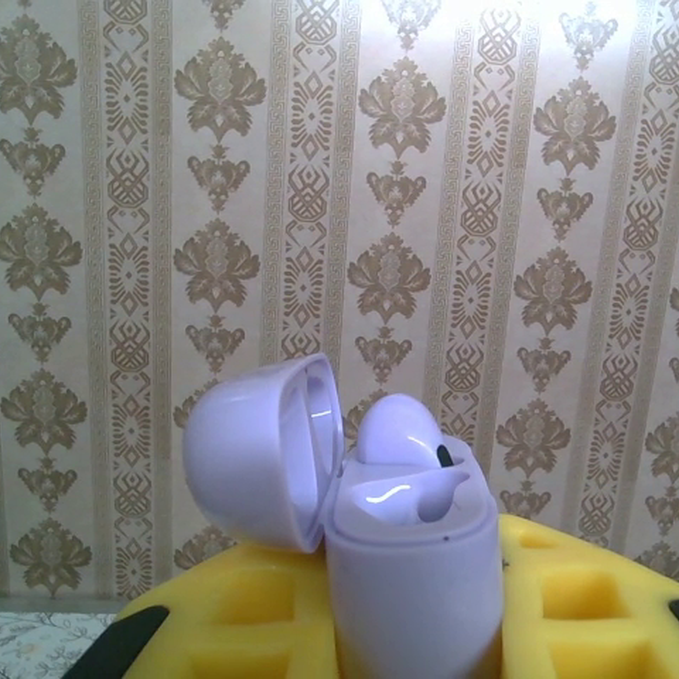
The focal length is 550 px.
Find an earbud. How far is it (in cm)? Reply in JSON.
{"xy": [398, 430], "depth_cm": 8.2}
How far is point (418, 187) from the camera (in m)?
0.451
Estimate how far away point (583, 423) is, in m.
0.502
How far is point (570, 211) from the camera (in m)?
0.463
